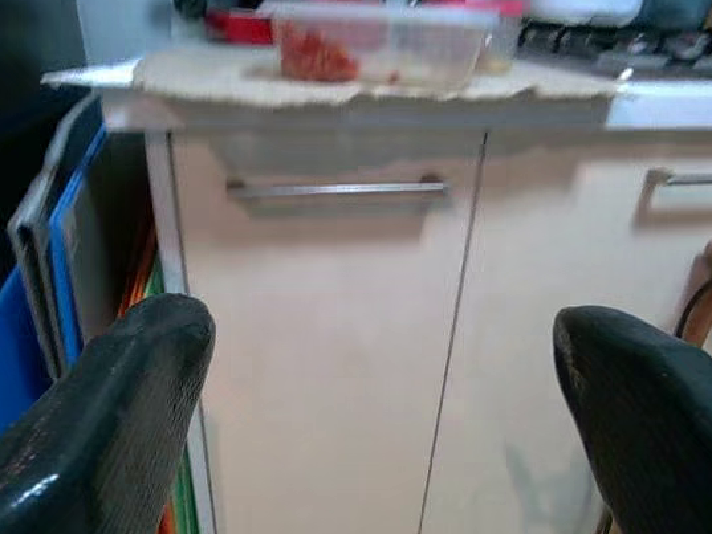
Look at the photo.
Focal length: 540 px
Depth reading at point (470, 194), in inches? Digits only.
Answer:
21.8
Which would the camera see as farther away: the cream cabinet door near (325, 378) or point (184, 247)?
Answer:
cream cabinet door near (325, 378)
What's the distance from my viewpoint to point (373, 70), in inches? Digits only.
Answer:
17.5
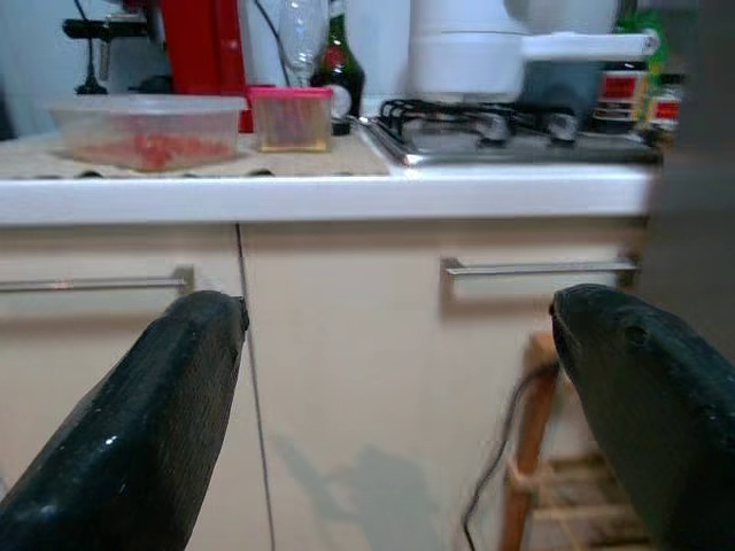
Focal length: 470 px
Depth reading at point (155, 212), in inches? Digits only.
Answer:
16.1
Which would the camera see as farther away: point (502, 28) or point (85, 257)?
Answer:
point (502, 28)
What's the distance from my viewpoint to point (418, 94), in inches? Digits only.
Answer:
29.7
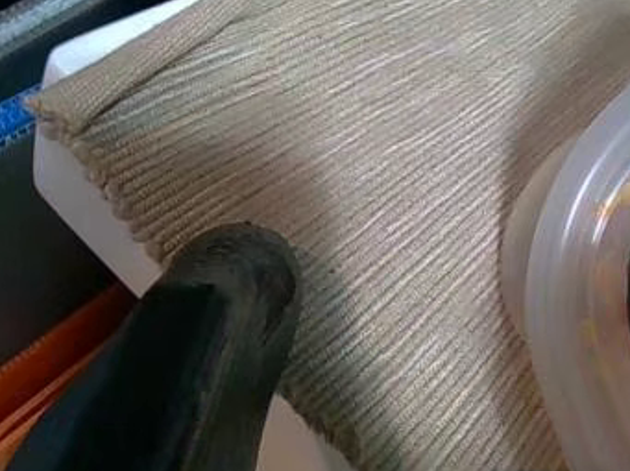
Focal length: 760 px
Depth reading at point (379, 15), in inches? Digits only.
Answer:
5.9
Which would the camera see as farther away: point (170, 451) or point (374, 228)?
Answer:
point (374, 228)
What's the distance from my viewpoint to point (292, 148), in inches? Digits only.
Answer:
5.0
